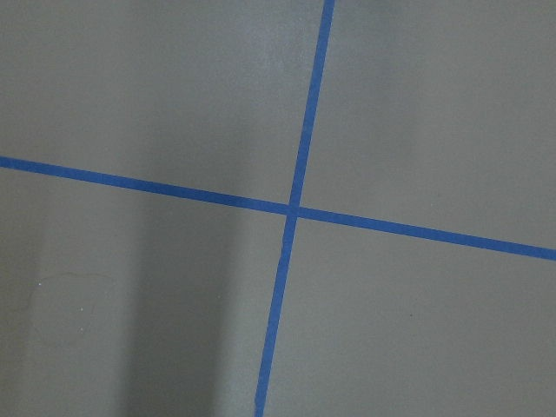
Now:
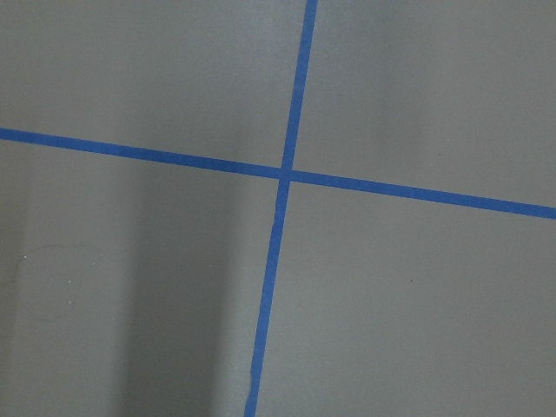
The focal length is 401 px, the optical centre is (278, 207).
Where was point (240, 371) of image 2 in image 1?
[244, 399]
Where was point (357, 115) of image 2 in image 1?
[362, 156]
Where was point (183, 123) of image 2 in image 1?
[196, 160]
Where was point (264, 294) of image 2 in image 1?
[269, 326]
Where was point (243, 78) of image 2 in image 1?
[255, 118]
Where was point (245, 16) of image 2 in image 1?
[258, 60]
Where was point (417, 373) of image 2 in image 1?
[414, 404]
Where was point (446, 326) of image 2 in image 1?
[443, 359]
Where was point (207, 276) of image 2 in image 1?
[215, 307]
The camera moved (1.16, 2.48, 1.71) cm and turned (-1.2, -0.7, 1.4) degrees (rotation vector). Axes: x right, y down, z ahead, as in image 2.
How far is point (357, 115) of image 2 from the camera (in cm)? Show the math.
Match in image 1: (362, 156)
Lens distortion: small
Without the rotation = (362, 156) rotated by (1.2, 0.7, -1.4) degrees = (366, 145)
Disparity in y = 145 - 115 = 30 px
Pixels from centre = 145 - 207 = -62 px
Depth = (focal length × move down - pixels from centre × move ahead) / disparity = (401 × 2.48 - (-62) × 1.71) / 30 = (994.48 - (-106.02)) / 30 = 1100.5 / 30 = 36.7 cm
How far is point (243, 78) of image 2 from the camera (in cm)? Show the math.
Match in image 1: (255, 118)
Lens distortion: small
Without the rotation = (255, 118) rotated by (1.2, 0.7, -1.4) degrees = (258, 110)
Disparity in y = 110 - 78 = 32 px
Pixels from centre = 110 - 207 = -97 px
Depth = (focal length × move down - pixels from centre × move ahead) / disparity = (401 × 2.48 - (-97) × 1.71) / 32 = (994.48 - (-165.87)) / 32 = 1160.35 / 32 = 36.3 cm
